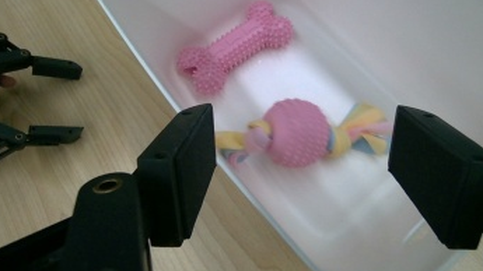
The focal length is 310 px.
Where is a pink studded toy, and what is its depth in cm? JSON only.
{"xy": [265, 32], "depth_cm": 30.2}
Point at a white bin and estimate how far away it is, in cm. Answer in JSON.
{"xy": [423, 35], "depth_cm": 23.1}
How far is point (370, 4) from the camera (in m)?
0.257
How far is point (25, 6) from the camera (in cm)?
36.2
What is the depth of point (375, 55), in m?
0.286
